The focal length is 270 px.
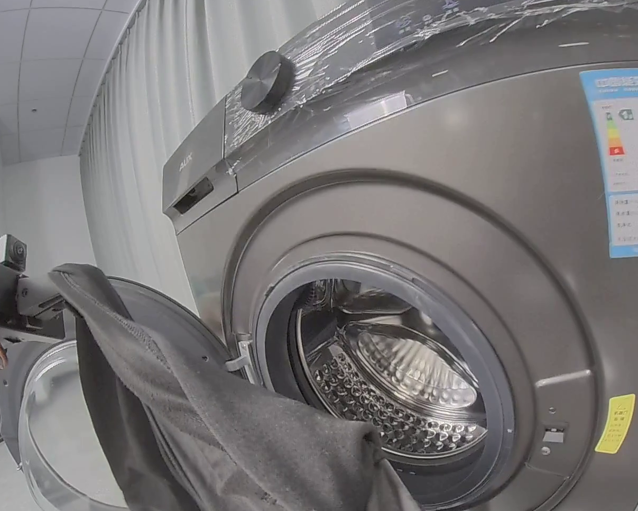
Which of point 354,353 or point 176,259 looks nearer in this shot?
point 354,353

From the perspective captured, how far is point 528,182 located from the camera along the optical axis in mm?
138

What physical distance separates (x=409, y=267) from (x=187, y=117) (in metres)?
1.49

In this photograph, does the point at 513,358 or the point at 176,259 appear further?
the point at 176,259

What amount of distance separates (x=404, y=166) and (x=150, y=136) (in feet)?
6.41

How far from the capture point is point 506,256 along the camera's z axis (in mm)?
156

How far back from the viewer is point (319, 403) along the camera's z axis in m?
0.41

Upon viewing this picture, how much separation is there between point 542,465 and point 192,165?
514 millimetres

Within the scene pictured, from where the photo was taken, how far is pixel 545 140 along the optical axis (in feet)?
0.42

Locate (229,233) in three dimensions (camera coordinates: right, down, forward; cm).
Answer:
(-11.1, -3.0, 34.3)

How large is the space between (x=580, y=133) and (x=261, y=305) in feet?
1.11

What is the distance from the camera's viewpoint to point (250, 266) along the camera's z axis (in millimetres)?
342

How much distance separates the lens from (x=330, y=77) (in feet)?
0.67

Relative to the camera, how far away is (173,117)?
1377mm

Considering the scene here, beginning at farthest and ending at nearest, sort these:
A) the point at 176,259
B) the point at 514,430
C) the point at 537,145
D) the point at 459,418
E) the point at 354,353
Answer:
1. the point at 176,259
2. the point at 354,353
3. the point at 459,418
4. the point at 514,430
5. the point at 537,145

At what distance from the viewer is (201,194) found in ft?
1.22

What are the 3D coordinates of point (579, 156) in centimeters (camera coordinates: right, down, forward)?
(14.5, -6.5, 11.5)

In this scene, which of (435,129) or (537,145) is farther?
(435,129)

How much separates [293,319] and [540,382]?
0.33 meters

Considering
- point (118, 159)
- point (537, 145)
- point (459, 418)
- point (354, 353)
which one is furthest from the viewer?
point (118, 159)

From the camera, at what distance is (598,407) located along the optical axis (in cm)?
11.3

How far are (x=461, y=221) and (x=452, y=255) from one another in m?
0.03

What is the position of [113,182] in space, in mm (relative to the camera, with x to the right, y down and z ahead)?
(-1880, -731, 2253)
